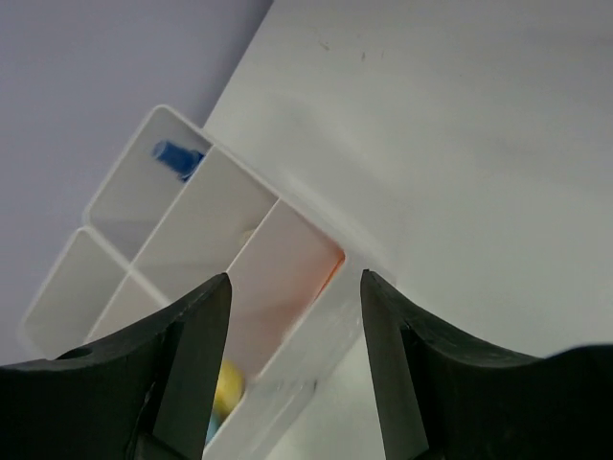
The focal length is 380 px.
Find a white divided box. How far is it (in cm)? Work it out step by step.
Pixel: (158, 234)
Edges: (83, 218), (327, 376)
Span in the image = sqrt((327 - 83)^2 + (376 - 218)^2) = 291 px
Physical span ≈ 20.0 cm
Depth = focal length * physical span / span in the image = 380 * 20.0 / 291 = 26.1 cm
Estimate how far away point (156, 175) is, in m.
0.262
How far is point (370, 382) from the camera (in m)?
0.248
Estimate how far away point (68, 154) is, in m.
0.402
